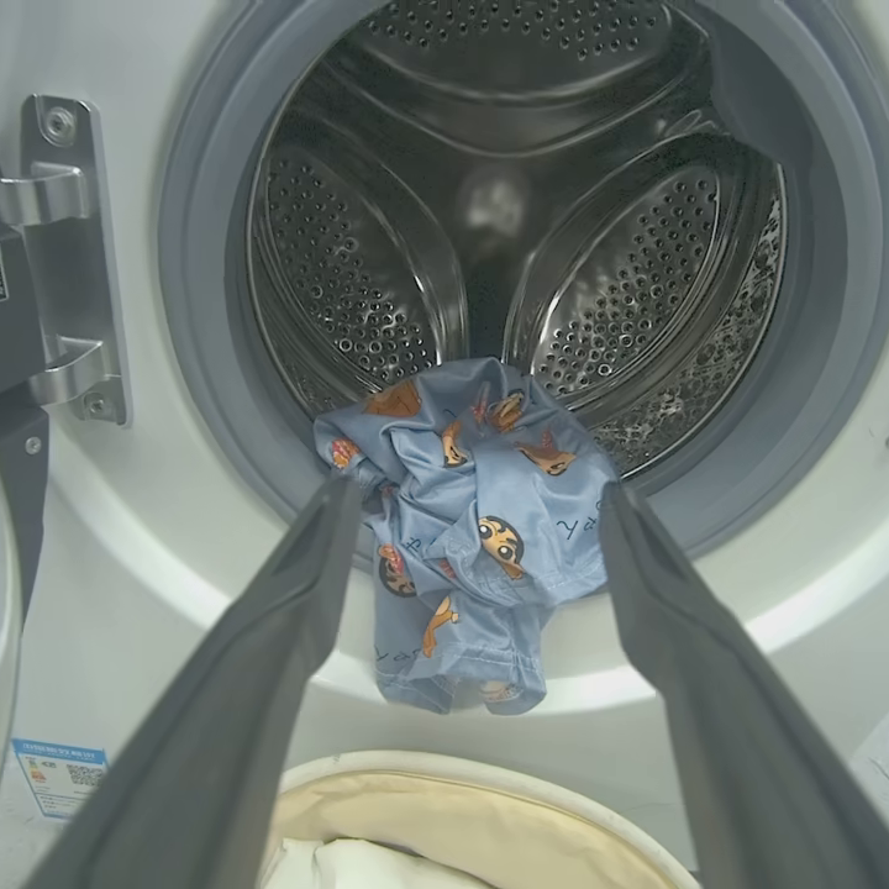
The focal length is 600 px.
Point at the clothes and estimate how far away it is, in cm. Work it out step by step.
Position in the image: (462, 530)
Opposite edges: (440, 366), (531, 708)
Size in pixels = sqrt((531 - 440)^2 + (708 - 366)^2) = 354 px
Actual size: about 21.3 cm
Distance = focal length * actual size / size in pixels = 600 * 21.3 / 354 = 36.1 cm
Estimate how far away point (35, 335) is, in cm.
23.5
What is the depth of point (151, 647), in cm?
36.2
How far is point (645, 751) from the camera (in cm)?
42.7
